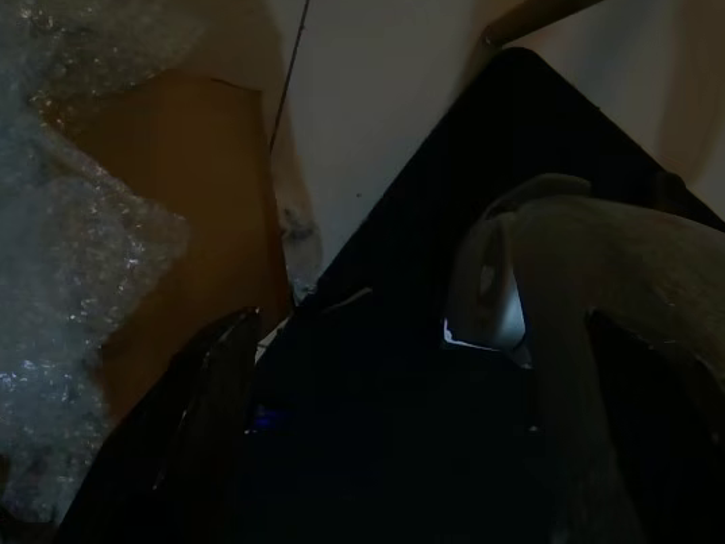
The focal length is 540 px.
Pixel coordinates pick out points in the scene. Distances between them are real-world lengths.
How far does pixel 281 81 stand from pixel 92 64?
280mm

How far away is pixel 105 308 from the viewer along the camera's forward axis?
272mm

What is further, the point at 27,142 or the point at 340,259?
the point at 340,259

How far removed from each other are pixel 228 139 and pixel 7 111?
221mm

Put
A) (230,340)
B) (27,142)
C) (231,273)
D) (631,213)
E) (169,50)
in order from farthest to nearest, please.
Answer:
(231,273) → (169,50) → (27,142) → (631,213) → (230,340)

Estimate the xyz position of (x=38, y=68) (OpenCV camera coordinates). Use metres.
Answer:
(-0.163, -0.103, 0.282)

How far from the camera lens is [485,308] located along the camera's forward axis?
1.053 ft

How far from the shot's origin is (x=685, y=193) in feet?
2.01

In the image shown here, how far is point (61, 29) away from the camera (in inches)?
11.35

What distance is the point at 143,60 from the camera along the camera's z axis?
34.0 cm

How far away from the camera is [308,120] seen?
0.59m

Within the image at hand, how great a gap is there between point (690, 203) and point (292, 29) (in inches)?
18.84

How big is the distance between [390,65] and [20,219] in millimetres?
427

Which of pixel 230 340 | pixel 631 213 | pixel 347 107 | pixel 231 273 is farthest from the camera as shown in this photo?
pixel 347 107

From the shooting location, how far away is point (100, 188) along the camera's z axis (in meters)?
0.27

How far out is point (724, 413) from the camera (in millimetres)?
74

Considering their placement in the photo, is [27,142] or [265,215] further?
[265,215]

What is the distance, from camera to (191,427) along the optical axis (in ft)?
0.25

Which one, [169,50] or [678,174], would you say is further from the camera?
[678,174]

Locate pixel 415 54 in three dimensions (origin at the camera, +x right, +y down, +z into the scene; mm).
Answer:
(56, -233, 584)

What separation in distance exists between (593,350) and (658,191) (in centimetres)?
59.0

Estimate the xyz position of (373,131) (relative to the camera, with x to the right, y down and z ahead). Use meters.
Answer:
(0.011, -0.153, 0.596)

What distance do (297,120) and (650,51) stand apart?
419 millimetres
